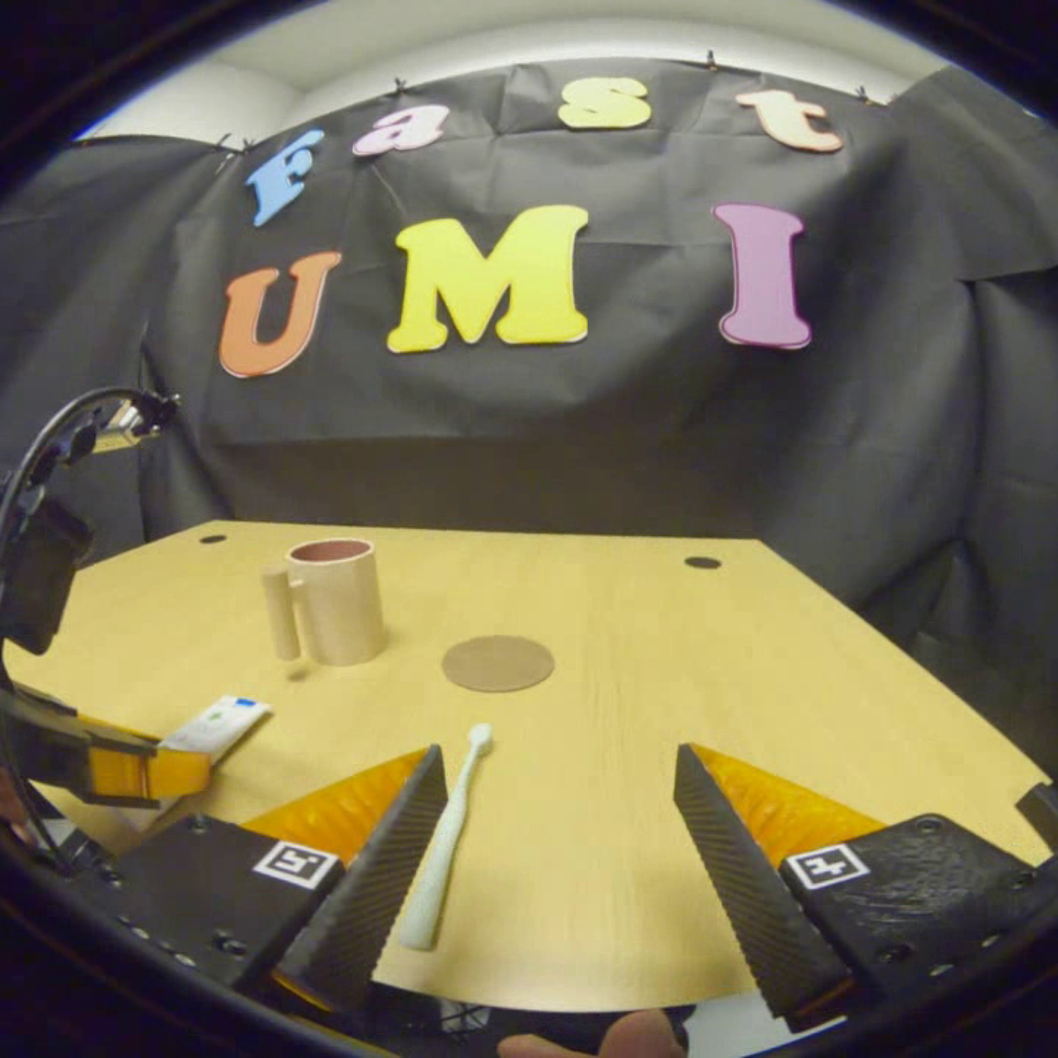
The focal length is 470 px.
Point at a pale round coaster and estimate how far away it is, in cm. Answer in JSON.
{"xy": [495, 663], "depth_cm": 34.9}
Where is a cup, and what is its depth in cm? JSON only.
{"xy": [319, 589], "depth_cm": 30.8}
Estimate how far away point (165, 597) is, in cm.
42.9
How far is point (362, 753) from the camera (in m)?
0.229
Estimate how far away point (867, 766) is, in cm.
20.7
